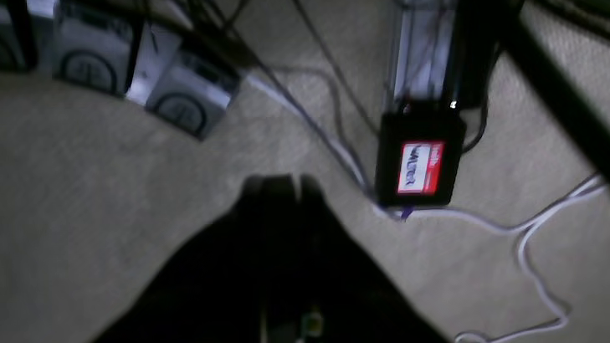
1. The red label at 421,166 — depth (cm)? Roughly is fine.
That's 60cm.
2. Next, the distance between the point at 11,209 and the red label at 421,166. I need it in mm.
Estimated: 624mm.
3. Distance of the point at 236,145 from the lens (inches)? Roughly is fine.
About 26in.
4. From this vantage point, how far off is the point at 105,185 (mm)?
Its depth is about 671mm.
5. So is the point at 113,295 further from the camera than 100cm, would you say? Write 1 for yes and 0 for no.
0
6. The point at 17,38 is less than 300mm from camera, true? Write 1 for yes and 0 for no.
0
